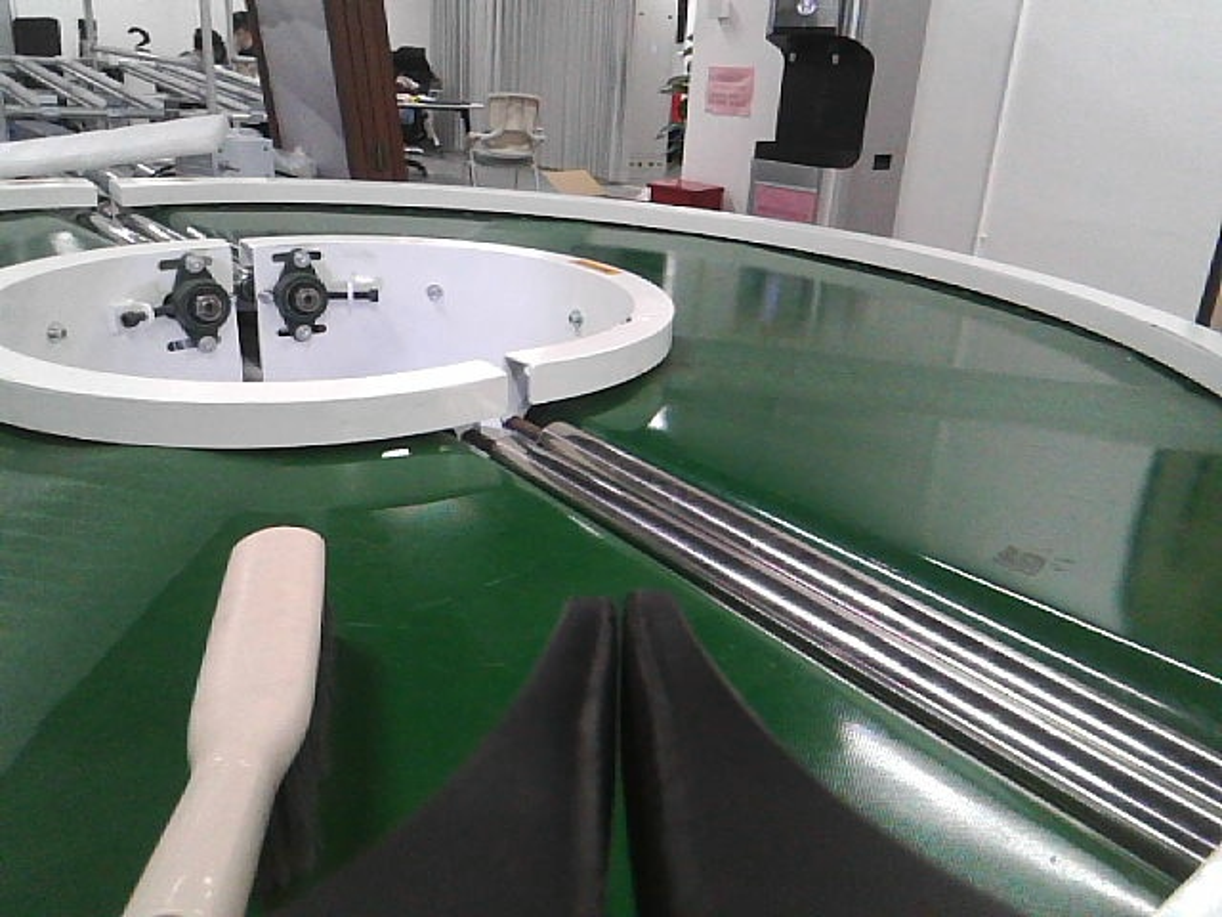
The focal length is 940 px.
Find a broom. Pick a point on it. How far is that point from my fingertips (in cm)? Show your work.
Where the fingertips would meet: pixel (612, 663), depth ≈ 12.0 cm
Broom: pixel (249, 688), depth ≈ 30.1 cm
Forward = object depth - fingertip depth = 30.1 - 12.0 = 18.1 cm
Right of the fingertips ≈ -11.5 cm
Down from the fingertips ≈ 5.3 cm
Distance = sqrt(forward^2 + right^2 + down^2) = sqrt(18.1^2 + (-11.5)^2 + 5.3^2) = 22.1 cm
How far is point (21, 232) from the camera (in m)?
1.261
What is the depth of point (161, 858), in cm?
22.1
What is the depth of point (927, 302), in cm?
119.9
